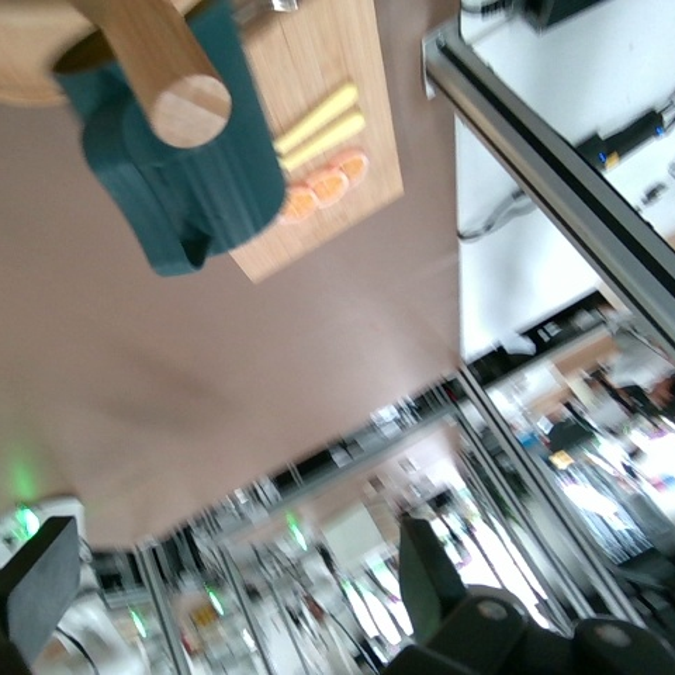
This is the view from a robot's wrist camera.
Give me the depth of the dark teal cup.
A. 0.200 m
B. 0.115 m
A. 0.200 m
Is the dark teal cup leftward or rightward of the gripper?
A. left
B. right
A. left
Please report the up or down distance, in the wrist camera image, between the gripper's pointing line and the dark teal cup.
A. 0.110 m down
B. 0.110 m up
B. 0.110 m up
